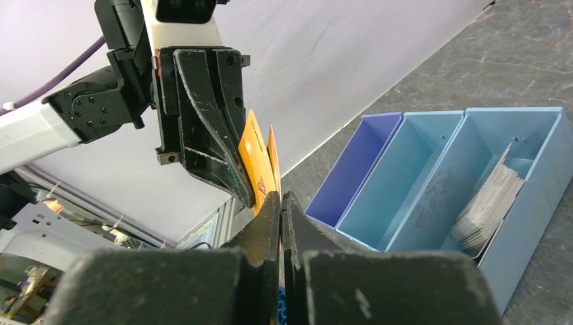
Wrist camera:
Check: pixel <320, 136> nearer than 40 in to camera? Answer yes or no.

yes

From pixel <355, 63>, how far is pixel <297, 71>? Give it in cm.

approx. 12.0 cm

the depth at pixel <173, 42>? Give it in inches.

approx. 8.7 in

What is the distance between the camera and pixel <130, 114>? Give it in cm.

approx. 29.3 cm

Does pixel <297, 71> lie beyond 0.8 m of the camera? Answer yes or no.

no

